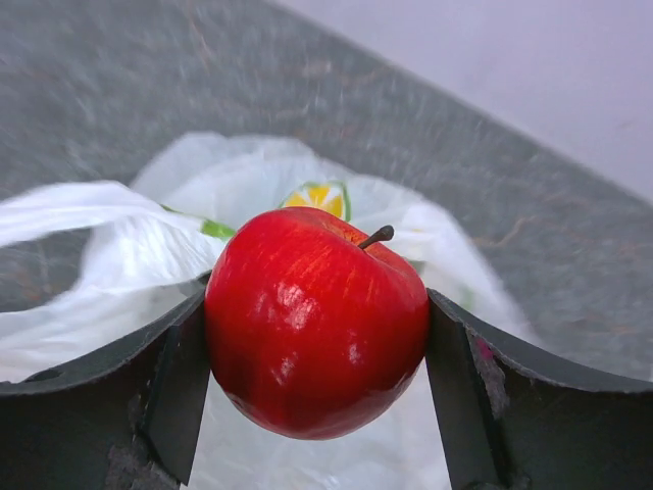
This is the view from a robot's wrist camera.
Operator: Can the hand, opened 7in, get around the red apple?
Robot: Yes
